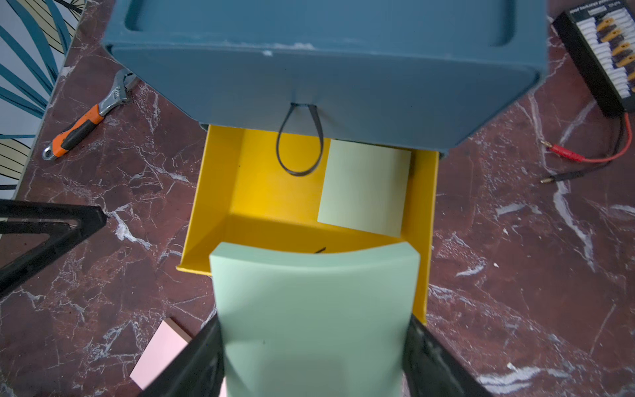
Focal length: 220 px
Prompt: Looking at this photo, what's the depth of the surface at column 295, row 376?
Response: In camera coordinates, the surface at column 295, row 376 has a depth of 85 mm.

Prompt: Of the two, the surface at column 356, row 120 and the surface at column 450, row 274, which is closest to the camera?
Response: Looking at the surface at column 356, row 120 and the surface at column 450, row 274, the camera sits closer to the surface at column 356, row 120.

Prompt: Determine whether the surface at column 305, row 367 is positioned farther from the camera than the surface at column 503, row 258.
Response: no

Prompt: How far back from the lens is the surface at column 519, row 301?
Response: The camera sees the surface at column 519, row 301 at a depth of 256 mm.

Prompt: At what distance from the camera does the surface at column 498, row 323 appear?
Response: From the viewpoint of this photo, the surface at column 498, row 323 is 255 mm away.

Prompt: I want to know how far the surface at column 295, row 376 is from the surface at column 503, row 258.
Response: From the surface at column 295, row 376 to the surface at column 503, row 258 it is 297 mm.

